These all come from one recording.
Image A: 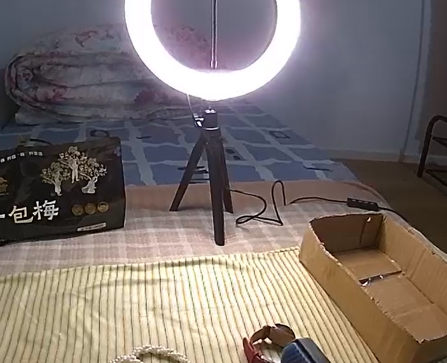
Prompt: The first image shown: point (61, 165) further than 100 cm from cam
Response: no

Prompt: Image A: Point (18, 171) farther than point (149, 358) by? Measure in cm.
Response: around 13.8 cm

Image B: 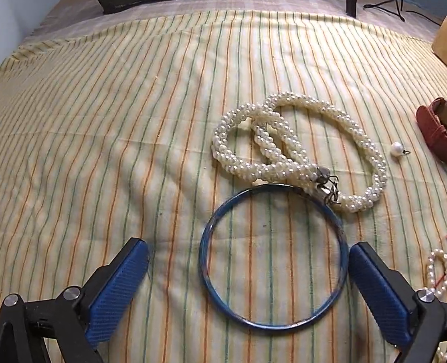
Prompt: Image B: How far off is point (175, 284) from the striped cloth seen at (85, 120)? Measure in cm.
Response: around 12.5 cm

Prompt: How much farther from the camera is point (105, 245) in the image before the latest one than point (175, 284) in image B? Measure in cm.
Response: 45.3 cm

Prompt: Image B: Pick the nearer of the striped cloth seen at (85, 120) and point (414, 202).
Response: point (414, 202)

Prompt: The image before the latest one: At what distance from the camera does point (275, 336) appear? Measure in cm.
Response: around 40.7 cm

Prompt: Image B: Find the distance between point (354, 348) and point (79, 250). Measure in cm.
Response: around 13.9 cm

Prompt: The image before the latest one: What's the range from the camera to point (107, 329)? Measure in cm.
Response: around 39.8 cm

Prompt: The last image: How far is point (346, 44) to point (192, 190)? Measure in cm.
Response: around 20.8 cm

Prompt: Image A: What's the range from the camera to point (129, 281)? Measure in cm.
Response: around 47.6 cm

